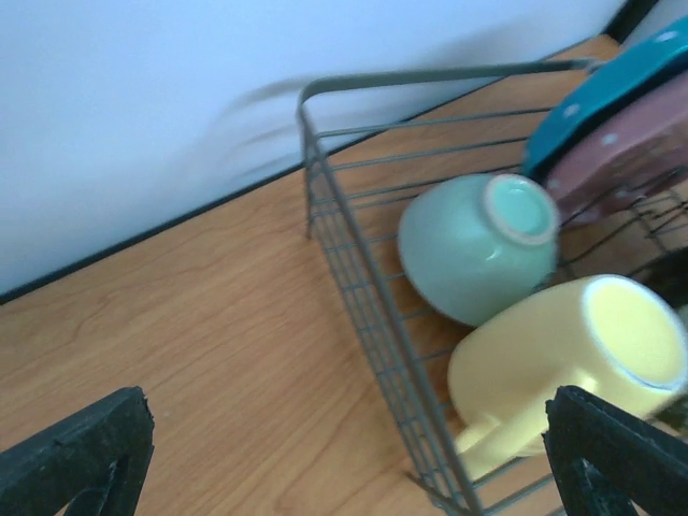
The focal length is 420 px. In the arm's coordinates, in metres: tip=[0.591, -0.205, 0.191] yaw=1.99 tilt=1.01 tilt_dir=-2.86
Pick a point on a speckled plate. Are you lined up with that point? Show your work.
Speckled plate: at (650, 63)
Spot straight below the gripper: (281, 479)
Gap right in the picture ≈ 0.178 m
Gap up in the picture ≈ 0.198 m
Picture right, in the arm's axes = (cos(yaw), sin(yaw)) = (cos(1.99), sin(1.99)) = (-0.407, 0.913)
Picture up, in the arm's axes = (-sin(yaw), cos(yaw)) = (-0.913, -0.407)
Move = gap right × picture right + gap up × picture up = 0.178 × (-0.407, 0.913) + 0.198 × (-0.913, -0.407) = (-0.253, 0.082) m
New position = tip + move = (0.591, -0.205) + (-0.253, 0.082) = (0.338, -0.123) m
Distance to move = √((-0.253)² + 0.082²) = 0.266 m
Lined up (within 0.02 m)? 0.266 ≥ 0.02, so no
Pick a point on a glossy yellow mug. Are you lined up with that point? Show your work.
Glossy yellow mug: at (600, 333)
Spot straight below the gripper: (281, 479)
Gap right in the picture ≈ 0.123 m
Gap up in the picture ≈ 0.048 m
Picture right, in the arm's axes = (cos(yaw), sin(yaw)) = (cos(1.99), sin(1.99)) = (-0.407, 0.913)
Picture up, in the arm's axes = (-sin(yaw), cos(yaw)) = (-0.913, -0.407)
Move = gap right × picture right + gap up × picture up = 0.123 × (-0.407, 0.913) + 0.048 × (-0.913, -0.407) = (-0.094, 0.093) m
New position = tip + move = (0.591, -0.205) + (-0.094, 0.093) = (0.497, -0.112) m
Distance to move = √((-0.094)² + 0.093²) = 0.132 m
Lined up (within 0.02 m)? 0.132 ≥ 0.02, so no
